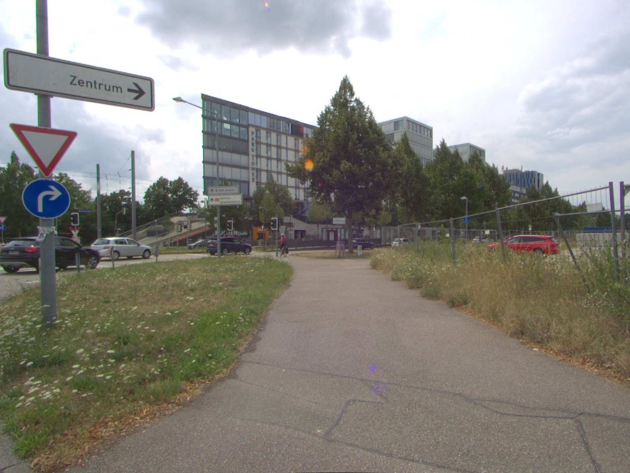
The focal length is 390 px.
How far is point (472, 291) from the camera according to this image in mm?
7339

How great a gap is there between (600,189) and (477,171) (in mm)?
53898

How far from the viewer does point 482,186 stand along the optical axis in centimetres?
4638

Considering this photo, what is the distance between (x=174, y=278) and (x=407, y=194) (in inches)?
1279

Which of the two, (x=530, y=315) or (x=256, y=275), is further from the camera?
(x=256, y=275)

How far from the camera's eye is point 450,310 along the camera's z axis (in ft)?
23.8

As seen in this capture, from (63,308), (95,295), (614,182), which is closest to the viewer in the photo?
(614,182)

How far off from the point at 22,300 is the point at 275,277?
6.75 m

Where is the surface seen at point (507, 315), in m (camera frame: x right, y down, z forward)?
(2.88, 1.14, 5.61)

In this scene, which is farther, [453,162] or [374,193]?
[453,162]

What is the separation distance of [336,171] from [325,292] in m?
19.6

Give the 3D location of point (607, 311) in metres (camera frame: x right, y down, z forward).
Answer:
(3.77, 0.92, 4.78)

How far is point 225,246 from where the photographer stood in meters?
34.2

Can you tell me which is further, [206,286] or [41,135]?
[206,286]

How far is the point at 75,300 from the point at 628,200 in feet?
31.9

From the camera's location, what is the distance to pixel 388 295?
9509mm

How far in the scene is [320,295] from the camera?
33.0ft

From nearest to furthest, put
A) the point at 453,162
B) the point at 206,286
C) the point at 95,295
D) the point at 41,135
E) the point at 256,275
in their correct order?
the point at 41,135 < the point at 95,295 < the point at 206,286 < the point at 256,275 < the point at 453,162

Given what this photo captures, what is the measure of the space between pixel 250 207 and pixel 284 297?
215 ft

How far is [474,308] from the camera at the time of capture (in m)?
6.93

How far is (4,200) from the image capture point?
52.2 m

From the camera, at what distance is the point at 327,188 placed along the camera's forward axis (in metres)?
33.4

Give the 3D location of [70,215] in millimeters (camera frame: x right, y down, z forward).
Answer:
(-4069, -337, 6692)
